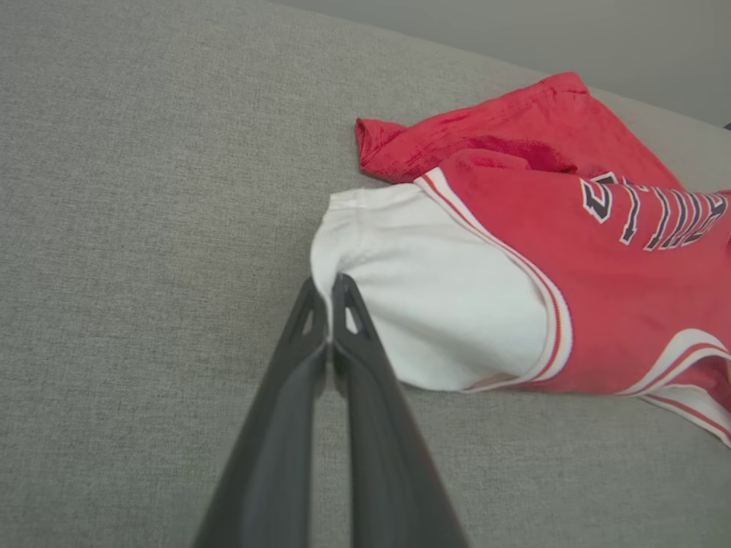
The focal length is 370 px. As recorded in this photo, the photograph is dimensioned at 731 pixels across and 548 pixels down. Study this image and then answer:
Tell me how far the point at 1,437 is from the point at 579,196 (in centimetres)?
32.4

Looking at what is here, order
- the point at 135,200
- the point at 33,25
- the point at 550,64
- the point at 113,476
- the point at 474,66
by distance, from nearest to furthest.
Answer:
the point at 113,476 < the point at 135,200 < the point at 33,25 < the point at 474,66 < the point at 550,64

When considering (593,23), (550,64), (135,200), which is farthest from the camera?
(550,64)

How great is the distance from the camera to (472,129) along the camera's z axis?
28.7 centimetres

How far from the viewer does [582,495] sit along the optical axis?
218 millimetres

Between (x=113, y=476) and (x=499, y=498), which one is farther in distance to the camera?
(x=499, y=498)

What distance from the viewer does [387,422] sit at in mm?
66

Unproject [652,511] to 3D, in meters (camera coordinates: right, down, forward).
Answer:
(0.166, 0.137, 0.231)

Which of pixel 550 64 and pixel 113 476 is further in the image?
pixel 550 64

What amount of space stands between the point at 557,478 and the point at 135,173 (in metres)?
0.287

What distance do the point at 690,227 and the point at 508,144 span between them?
0.144 meters

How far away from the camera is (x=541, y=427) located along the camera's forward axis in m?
0.221

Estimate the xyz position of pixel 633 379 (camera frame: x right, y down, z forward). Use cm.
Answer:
(14.5, 5.7, 21.9)

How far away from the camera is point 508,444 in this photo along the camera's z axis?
0.211 metres

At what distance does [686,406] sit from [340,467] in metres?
0.233

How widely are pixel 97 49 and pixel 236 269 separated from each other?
185mm

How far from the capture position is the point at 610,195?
25.2 centimetres

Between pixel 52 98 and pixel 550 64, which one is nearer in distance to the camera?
pixel 52 98

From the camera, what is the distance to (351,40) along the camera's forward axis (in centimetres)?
30.7

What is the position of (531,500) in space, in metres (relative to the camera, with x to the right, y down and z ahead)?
(0.086, 0.119, 0.207)

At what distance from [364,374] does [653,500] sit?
0.257m

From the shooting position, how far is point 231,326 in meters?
0.181

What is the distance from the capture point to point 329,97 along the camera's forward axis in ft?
0.862
